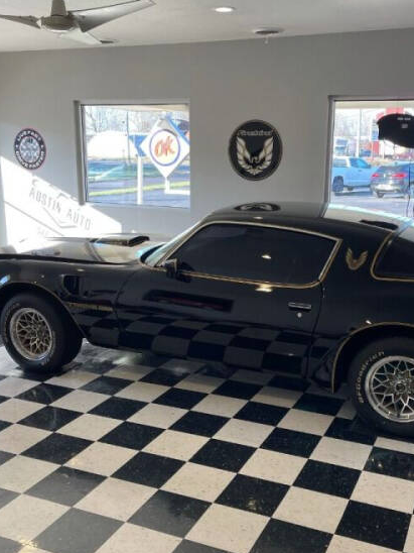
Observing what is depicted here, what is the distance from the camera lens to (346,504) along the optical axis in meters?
2.69

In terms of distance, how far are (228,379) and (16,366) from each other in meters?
1.58

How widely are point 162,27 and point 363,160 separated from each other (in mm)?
2359

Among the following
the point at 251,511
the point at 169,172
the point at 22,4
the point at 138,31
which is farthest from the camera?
the point at 169,172

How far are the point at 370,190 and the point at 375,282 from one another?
317 centimetres

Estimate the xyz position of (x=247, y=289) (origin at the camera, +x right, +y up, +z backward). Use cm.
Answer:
(24, -8, -358)

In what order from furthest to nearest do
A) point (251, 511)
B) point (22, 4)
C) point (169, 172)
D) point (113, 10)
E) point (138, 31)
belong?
1. point (169, 172)
2. point (138, 31)
3. point (22, 4)
4. point (113, 10)
5. point (251, 511)

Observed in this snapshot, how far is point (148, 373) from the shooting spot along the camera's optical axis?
14.1 ft

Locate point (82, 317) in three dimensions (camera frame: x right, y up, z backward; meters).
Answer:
(-0.83, -0.28, -4.07)

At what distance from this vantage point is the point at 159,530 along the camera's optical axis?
8.28ft

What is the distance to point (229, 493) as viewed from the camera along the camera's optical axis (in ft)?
9.14

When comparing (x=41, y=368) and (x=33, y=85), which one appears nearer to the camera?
(x=41, y=368)

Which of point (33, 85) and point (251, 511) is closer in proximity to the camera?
point (251, 511)

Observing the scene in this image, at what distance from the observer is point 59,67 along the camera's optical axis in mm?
7464

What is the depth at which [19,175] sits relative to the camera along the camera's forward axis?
26.2ft

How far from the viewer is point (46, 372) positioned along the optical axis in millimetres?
4284

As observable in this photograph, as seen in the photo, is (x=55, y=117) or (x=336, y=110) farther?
(x=55, y=117)

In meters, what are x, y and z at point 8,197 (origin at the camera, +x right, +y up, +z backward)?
(-2.62, 1.04, -8.17)

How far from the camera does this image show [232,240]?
374 centimetres

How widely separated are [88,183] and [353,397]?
5.23 metres

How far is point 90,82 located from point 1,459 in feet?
17.3

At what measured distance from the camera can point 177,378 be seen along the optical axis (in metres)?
4.18

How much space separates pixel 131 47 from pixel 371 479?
5682 mm
